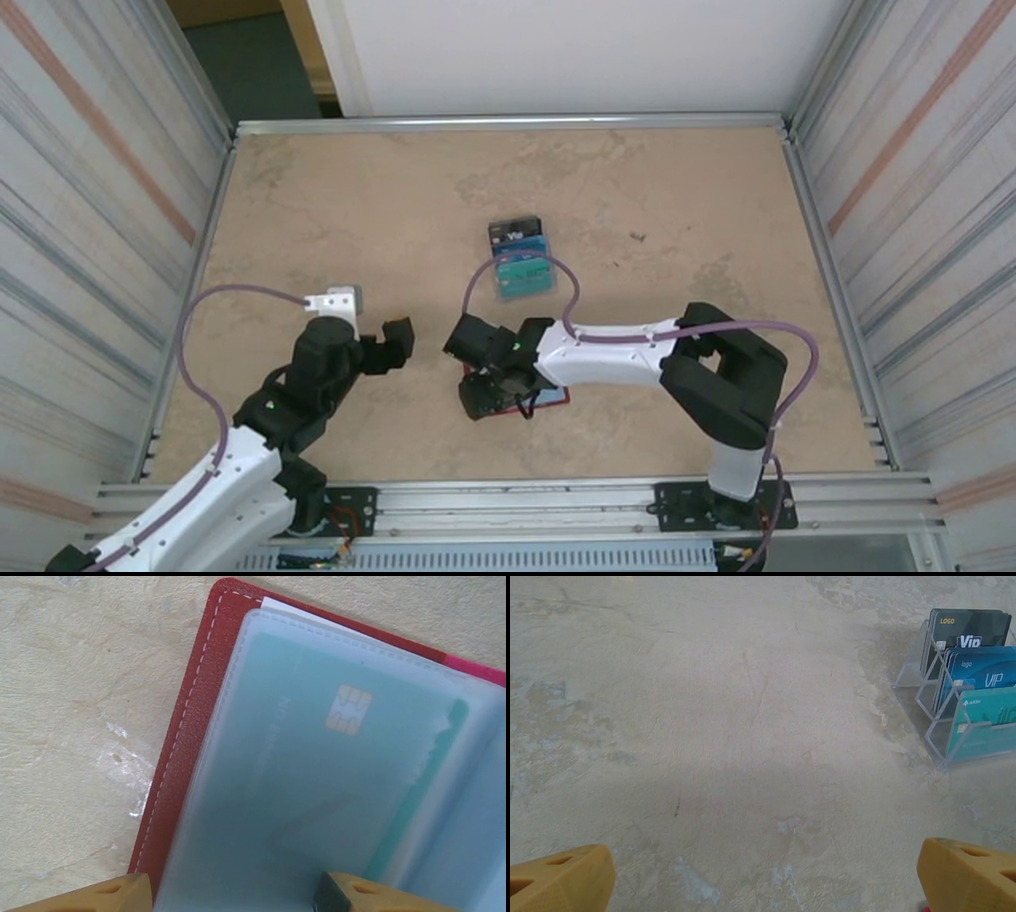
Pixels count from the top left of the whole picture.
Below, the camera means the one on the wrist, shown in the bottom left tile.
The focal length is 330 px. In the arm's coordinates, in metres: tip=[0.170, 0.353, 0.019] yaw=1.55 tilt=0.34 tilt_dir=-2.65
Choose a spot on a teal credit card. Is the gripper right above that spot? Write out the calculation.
Teal credit card: pixel (329, 779)
Where the gripper would land: (237, 887)
Offset right in the image ≈ 0.024 m
Offset up in the image ≈ 0.033 m
Image right, in the arm's axes = (cos(yaw), sin(yaw)) = (cos(1.55), sin(1.55)) = (0.021, 1.000)
Image up, in the arm's axes = (-sin(yaw), cos(yaw)) = (-1.000, 0.021)
Move = offset right * image right + offset up * image up = 0.024 * (0.021, 1.000) + 0.033 * (-1.000, 0.021) = (-0.032, 0.025) m
Target = tip + move = (0.170, 0.353) + (-0.032, 0.025) = (0.138, 0.378) m
Length of the move = sqrt((-0.032)^2 + 0.025^2) = 0.041 m
Lined up (within 0.02 m)? 0.041 >= 0.02, so no
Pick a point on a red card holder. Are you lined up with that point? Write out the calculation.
Red card holder: pixel (187, 729)
Where the gripper would land: (237, 887)
Offset right in the image ≈ -0.014 m
Offset up in the image ≈ 0.045 m
Image right, in the arm's axes = (cos(yaw), sin(yaw)) = (cos(1.55), sin(1.55)) = (0.021, 1.000)
Image up, in the arm's axes = (-sin(yaw), cos(yaw)) = (-1.000, 0.021)
Move = offset right * image right + offset up * image up = -0.014 * (0.021, 1.000) + 0.045 * (-1.000, 0.021) = (-0.045, -0.013) m
Target = tip + move = (0.170, 0.353) + (-0.045, -0.013) = (0.125, 0.340) m
Length of the move = sqrt((-0.045)^2 + (-0.013)^2) = 0.047 m
Lined up (within 0.02 m)? 0.047 >= 0.02, so no
